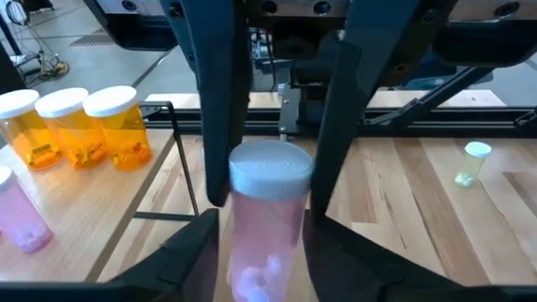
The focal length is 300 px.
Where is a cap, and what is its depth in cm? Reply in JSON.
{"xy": [61, 102], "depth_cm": 26.2}
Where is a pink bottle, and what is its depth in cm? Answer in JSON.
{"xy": [271, 165], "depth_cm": 9.9}
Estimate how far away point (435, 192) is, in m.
0.420
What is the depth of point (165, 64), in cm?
351.1
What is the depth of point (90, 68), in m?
3.621
